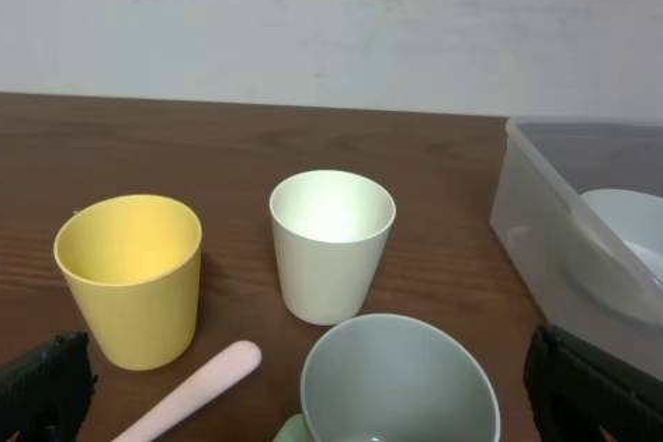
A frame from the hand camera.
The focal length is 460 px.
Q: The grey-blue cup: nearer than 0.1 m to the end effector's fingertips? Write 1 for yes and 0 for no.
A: 0
